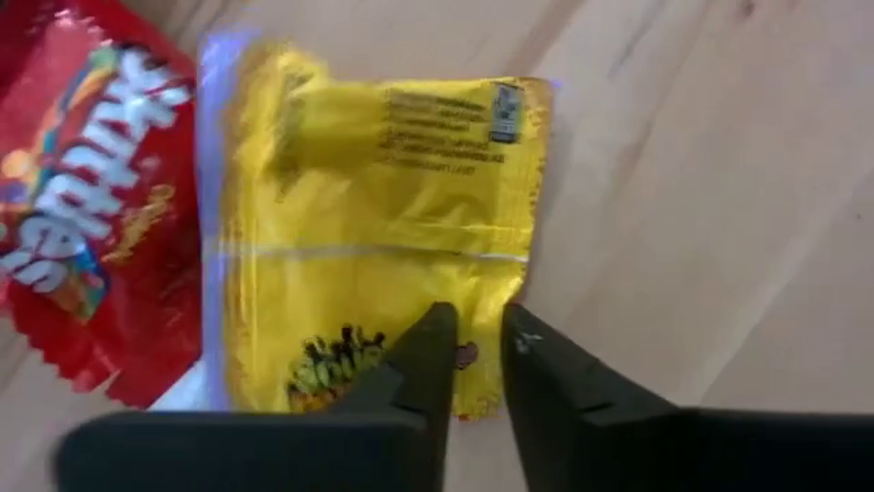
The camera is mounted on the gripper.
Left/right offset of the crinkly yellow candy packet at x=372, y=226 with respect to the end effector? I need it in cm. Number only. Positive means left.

+2.4

